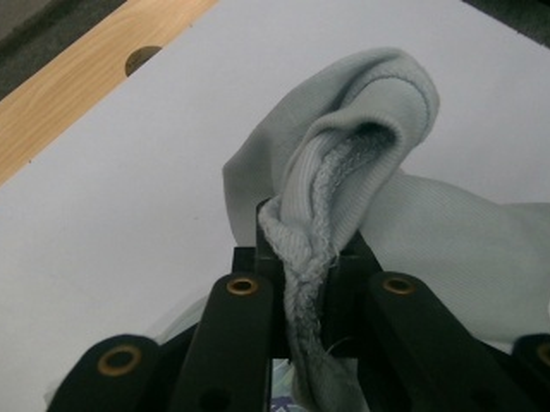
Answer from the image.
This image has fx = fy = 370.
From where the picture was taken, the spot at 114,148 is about 0.324 metres away.
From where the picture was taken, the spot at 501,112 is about 0.332 metres away.
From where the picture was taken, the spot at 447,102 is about 0.337 metres away.
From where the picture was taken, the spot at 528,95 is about 0.337 metres away.
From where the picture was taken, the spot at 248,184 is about 0.148 metres away.
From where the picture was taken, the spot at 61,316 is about 0.276 metres away.
